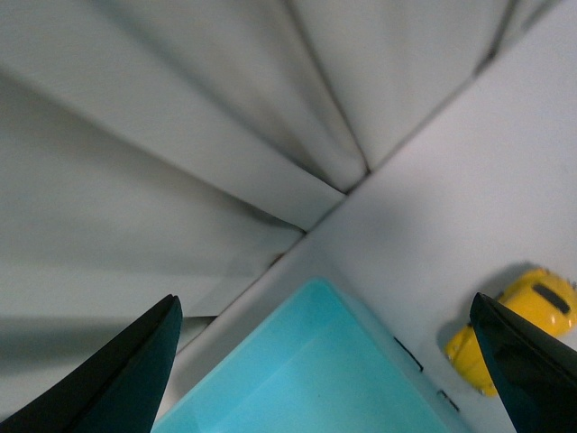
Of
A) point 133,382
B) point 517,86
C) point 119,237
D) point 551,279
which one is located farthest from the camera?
point 517,86

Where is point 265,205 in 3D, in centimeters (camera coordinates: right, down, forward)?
(-1.7, -1.3, 27.4)

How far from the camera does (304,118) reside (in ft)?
0.77

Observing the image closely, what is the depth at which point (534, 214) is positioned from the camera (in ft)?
0.97

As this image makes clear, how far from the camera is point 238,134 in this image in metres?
0.20

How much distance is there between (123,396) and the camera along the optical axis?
7.2 centimetres

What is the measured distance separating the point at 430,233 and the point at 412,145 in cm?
9.1

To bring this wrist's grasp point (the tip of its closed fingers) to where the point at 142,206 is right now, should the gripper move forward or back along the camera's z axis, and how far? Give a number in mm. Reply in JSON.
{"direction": "forward", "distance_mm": 99}

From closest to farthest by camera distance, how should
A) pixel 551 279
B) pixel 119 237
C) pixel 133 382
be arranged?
pixel 133 382 → pixel 119 237 → pixel 551 279

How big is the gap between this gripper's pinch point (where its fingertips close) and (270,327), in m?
0.17

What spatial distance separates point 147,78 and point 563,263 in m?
0.31

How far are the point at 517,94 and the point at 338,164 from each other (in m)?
0.18

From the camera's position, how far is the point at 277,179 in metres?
0.25

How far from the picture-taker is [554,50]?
324 mm

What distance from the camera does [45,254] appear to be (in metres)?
0.18

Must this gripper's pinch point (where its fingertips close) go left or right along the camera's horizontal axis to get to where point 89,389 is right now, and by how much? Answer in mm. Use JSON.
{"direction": "left", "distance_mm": 45}

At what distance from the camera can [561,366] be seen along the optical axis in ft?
0.23

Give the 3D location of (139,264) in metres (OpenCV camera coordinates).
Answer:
(-0.097, 0.028, 0.233)

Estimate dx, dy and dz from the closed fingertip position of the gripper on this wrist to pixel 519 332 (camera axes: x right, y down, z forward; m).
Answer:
(0.044, 0.004, -0.021)

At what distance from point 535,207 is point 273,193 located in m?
0.22

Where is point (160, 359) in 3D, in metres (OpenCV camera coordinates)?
(-0.031, 0.033, 0.086)

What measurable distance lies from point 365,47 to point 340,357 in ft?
0.84

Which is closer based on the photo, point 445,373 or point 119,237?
point 119,237

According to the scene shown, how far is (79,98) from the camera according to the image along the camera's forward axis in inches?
5.03

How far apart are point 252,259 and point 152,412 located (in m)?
0.26

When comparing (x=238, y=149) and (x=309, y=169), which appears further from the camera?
(x=309, y=169)

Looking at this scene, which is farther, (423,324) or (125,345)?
(423,324)
